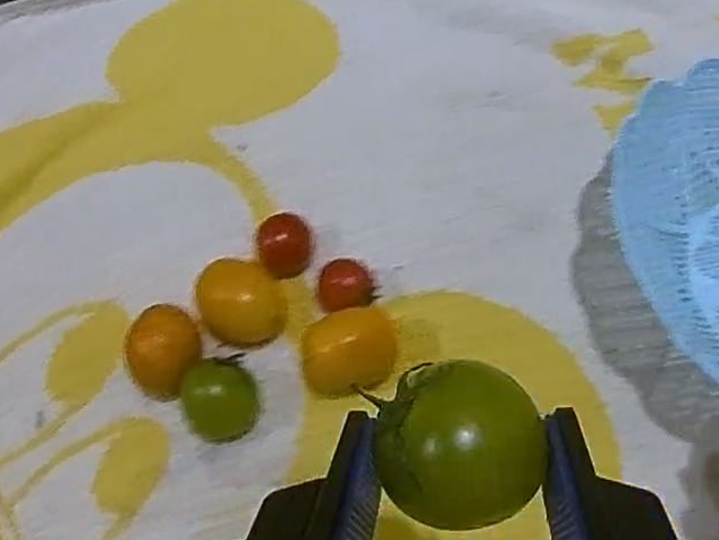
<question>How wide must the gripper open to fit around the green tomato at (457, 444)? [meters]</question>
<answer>The green tomato at (457, 444): about 0.029 meters.</answer>
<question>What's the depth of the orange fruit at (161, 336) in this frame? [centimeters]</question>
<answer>The depth is 27.4 centimeters.</answer>
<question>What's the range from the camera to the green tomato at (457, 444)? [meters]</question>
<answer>It's about 0.110 meters away.</answer>
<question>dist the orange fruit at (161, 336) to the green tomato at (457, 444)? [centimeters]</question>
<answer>About 20.6 centimeters.</answer>
